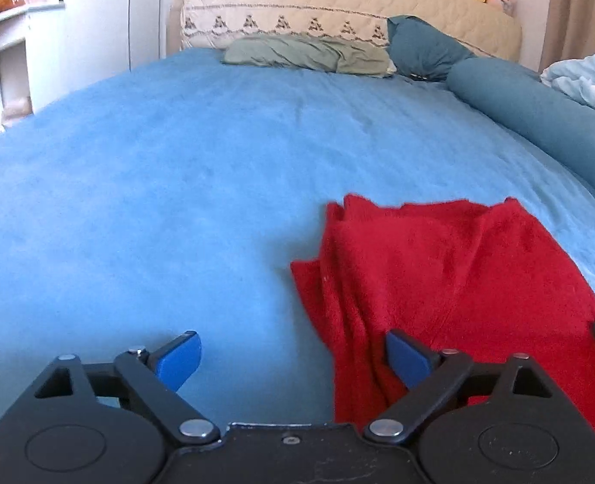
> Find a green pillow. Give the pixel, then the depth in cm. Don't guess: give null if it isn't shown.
x=307, y=51, 105.0 centimeters
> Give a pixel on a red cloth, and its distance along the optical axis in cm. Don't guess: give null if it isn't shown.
x=445, y=274, 18.1 centimeters
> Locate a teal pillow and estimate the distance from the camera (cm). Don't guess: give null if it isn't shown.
x=424, y=47, 122.0 centimeters
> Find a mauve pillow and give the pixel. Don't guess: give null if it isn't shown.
null
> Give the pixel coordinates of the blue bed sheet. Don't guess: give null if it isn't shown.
x=165, y=170
